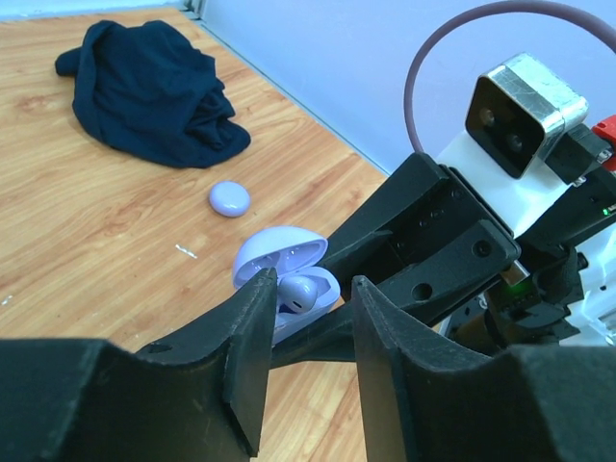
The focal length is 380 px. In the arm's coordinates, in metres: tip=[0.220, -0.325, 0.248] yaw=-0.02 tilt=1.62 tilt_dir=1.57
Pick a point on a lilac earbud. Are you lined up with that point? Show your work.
Lilac earbud: at (298, 291)
Where the gripper would land, going straight down: (298, 299)
Gap right in the image ≈ 0.000 m
Gap up in the image ≈ 0.002 m
Image right, in the arm's axes = (cos(yaw), sin(yaw)) = (cos(-0.02), sin(-0.02)) = (1.000, -0.020)
Image up, in the arm's axes = (-sin(yaw), cos(yaw)) = (0.020, 1.000)
Move = gap right × image right + gap up × image up = 0.000 × (1.000, -0.020) + 0.002 × (0.020, 1.000) = (0.000, 0.002) m
New position = tip + move = (0.220, -0.325) + (0.000, 0.002) = (0.220, -0.323) m
Length of the move = √(0.000² + 0.002²) = 0.002 m
Lined up (within 0.02 m)? 0.002 < 0.02, so yes
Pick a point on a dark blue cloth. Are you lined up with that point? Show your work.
Dark blue cloth: at (150, 100)
Where the gripper would land, going straight down: (298, 299)
Gap right in the image ≈ -0.143 m
Gap up in the image ≈ 0.316 m
Image right, in the arm's axes = (cos(yaw), sin(yaw)) = (cos(-0.02), sin(-0.02)) = (1.000, -0.020)
Image up, in the arm's axes = (-sin(yaw), cos(yaw)) = (0.020, 1.000)
Move = gap right × image right + gap up × image up = -0.143 × (1.000, -0.020) + 0.316 × (0.020, 1.000) = (-0.137, 0.319) m
New position = tip + move = (0.220, -0.325) + (-0.137, 0.319) = (0.083, -0.006) m
Length of the move = √((-0.137)² + 0.319²) = 0.347 m
Lined up (within 0.02 m)? 0.347 ≥ 0.02, so no
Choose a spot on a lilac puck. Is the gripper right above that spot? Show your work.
Lilac puck: at (229, 197)
Where the gripper would land, going straight down: (298, 299)
Gap right in the image ≈ -0.025 m
Gap up in the image ≈ 0.251 m
Image right, in the arm's axes = (cos(yaw), sin(yaw)) = (cos(-0.02), sin(-0.02)) = (1.000, -0.020)
Image up, in the arm's axes = (-sin(yaw), cos(yaw)) = (0.020, 1.000)
Move = gap right × image right + gap up × image up = -0.025 × (1.000, -0.020) + 0.251 × (0.020, 1.000) = (-0.020, 0.252) m
New position = tip + move = (0.220, -0.325) + (-0.020, 0.252) = (0.200, -0.073) m
Length of the move = √((-0.020)² + 0.252²) = 0.253 m
Lined up (within 0.02 m)? 0.253 ≥ 0.02, so no
